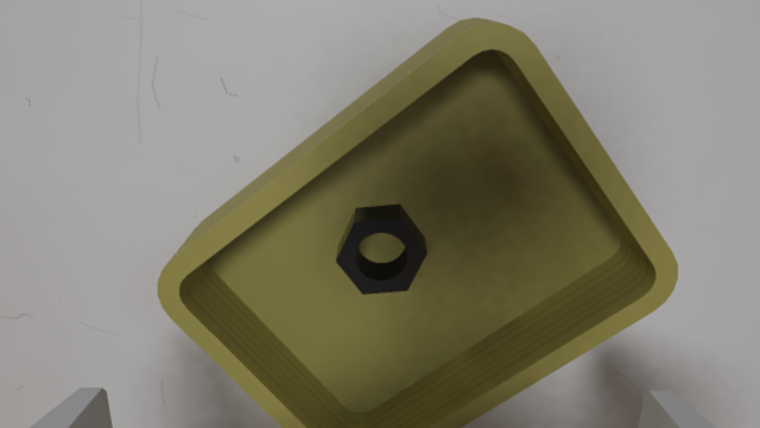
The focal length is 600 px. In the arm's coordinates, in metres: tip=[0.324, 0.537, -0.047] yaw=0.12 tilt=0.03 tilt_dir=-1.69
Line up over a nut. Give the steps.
Nut: pixel (374, 271)
Going straight down, the gripper lands at: (377, 309)
Offset right in the image ≈ 0.000 m
Offset up in the image ≈ 0.014 m
Image right, in the arm's axes = (cos(yaw), sin(yaw)) = (cos(0.12), sin(0.12)) = (0.993, 0.120)
Image up, in the arm's axes = (-sin(yaw), cos(yaw)) = (-0.120, 0.993)
Move = offset right · image right + offset up · image up = 0.000 · (0.993, 0.120) + 0.014 · (-0.120, 0.993) = (-0.002, 0.014) m
Goal = tip + move = (0.324, 0.537) + (-0.002, 0.014) = (0.322, 0.551) m
Distance to move = √((-0.002)² + 0.014²) = 0.014 m
Lined up before the move (within 0.02 m)? 0.014 < 0.02, so yes
